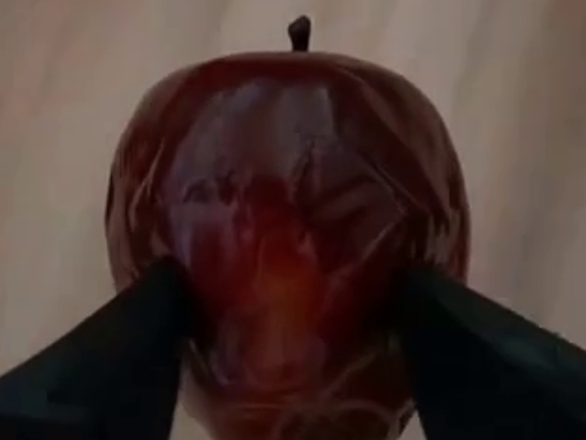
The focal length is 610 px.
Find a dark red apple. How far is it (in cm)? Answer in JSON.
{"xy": [287, 205], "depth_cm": 9.7}
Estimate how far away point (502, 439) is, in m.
0.07
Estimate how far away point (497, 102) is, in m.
0.22
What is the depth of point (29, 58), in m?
0.22
